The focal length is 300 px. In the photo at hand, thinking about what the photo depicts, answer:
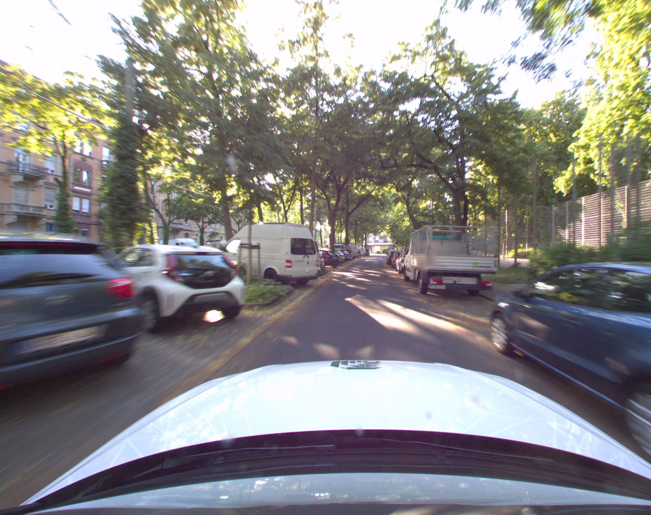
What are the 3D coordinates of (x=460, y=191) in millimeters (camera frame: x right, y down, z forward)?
(8505, -4066, 18147)

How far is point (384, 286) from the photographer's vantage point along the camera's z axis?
12.2m

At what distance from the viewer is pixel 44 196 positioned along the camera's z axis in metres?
34.4

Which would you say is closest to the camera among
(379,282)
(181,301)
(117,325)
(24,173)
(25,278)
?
(25,278)

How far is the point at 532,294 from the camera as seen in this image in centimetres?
378

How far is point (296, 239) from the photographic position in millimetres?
11745

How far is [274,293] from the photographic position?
29.4ft

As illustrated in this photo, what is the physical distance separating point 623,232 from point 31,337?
999cm

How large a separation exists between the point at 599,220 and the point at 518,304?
12560mm

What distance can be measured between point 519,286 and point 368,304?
469 centimetres

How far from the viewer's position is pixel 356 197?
137ft

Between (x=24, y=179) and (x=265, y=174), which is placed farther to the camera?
(x=24, y=179)

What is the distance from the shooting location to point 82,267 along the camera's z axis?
3380mm

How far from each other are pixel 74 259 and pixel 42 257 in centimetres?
26

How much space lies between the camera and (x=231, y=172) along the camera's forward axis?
27.2ft

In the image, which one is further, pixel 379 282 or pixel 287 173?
pixel 379 282

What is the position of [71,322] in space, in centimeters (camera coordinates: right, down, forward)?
(-251, 63, 330)

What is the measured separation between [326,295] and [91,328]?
717 centimetres

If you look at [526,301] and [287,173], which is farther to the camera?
[287,173]

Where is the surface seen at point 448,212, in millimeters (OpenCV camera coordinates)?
(9434, -3414, 22268)

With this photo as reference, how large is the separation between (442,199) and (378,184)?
779cm

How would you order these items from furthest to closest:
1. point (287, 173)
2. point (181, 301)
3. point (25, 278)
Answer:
point (287, 173) → point (181, 301) → point (25, 278)

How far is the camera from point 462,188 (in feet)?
61.5
